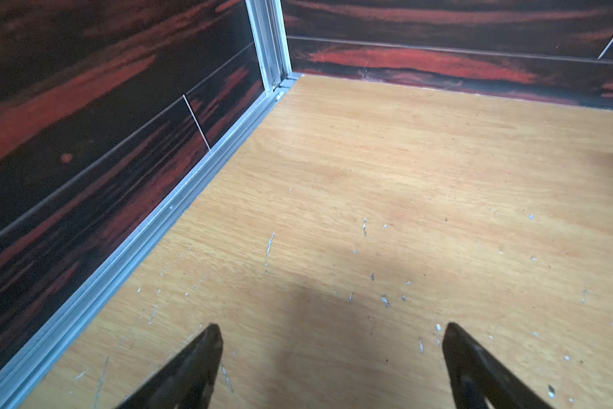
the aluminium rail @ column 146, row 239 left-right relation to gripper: left
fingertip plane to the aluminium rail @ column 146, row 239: 16 cm
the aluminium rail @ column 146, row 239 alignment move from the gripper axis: left 20 cm, down 7 cm
